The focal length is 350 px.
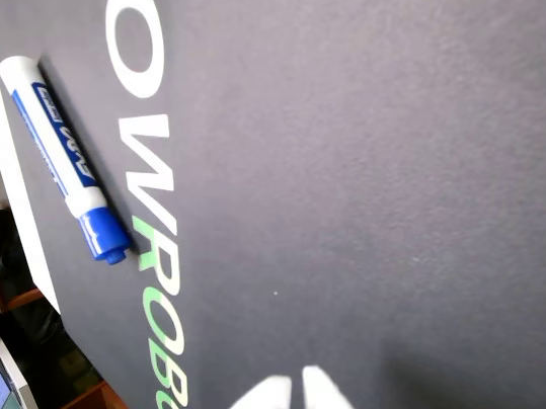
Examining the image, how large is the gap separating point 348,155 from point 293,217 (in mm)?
27

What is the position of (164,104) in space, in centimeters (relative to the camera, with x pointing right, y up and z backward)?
(-3.9, 3.6, -13.0)

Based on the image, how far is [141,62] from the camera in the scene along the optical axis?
13.2cm

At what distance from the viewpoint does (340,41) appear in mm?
78

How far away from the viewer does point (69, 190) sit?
7.04 inches

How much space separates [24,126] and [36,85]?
0.082 metres

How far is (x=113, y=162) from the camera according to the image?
0.172 metres

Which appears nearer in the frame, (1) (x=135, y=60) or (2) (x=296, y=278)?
(2) (x=296, y=278)

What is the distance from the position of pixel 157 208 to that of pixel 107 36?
0.230 ft

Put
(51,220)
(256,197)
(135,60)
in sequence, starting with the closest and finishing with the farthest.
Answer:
1. (256,197)
2. (135,60)
3. (51,220)

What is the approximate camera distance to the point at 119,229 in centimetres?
18.1

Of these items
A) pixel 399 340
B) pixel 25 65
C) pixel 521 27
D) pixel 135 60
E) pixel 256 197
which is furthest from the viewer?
pixel 25 65

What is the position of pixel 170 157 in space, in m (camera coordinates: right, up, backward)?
(-0.039, 0.018, -0.138)

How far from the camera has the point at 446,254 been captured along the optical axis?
0.245 feet

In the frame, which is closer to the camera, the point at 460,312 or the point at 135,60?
the point at 460,312

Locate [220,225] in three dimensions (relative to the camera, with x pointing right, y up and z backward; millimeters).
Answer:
(-19, -8, -128)

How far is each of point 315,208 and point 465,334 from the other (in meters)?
0.046

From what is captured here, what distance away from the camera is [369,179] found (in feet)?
0.270

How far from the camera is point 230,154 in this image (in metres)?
0.113

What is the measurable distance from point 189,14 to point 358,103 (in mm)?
62

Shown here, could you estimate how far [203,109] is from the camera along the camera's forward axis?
11.6cm

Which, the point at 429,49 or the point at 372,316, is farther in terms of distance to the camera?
the point at 372,316
